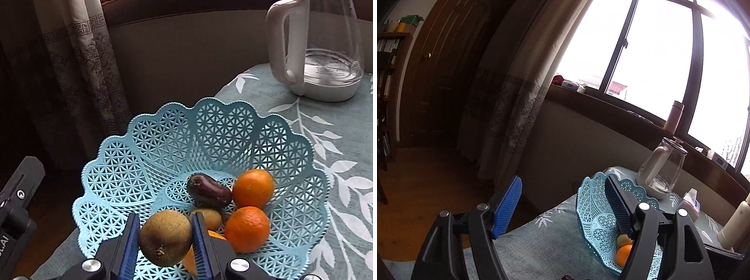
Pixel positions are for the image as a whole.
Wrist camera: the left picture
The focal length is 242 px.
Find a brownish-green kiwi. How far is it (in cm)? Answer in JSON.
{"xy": [164, 238], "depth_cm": 10.6}
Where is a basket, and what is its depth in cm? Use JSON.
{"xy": [128, 158], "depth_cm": 25.9}
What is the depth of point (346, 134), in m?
0.251
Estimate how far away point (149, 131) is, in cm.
26.8
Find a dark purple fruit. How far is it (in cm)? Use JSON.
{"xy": [208, 190], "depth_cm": 20.4}
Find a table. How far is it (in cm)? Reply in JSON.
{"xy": [363, 182], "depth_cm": 19.6}
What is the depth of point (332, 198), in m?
0.200
